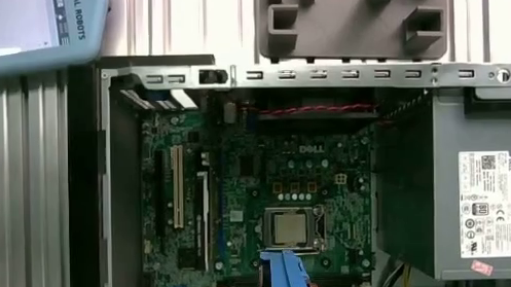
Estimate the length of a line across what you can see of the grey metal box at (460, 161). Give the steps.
Real size ≈ 13.5 cm
Edge pixels: (460, 94), (460, 279)
Size in pixels = 279 − 94 = 185 px
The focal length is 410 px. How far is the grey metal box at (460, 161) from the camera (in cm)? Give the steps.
Depth = focal length × real size / size in pixels = 410 × 13.5 / 185 = 29.9 cm
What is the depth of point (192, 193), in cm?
43.3
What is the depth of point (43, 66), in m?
0.42
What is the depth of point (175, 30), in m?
0.45
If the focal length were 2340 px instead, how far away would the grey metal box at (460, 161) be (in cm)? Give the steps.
Depth = focal length × real size / size in pixels = 2340 × 13.5 / 185 = 170.8 cm
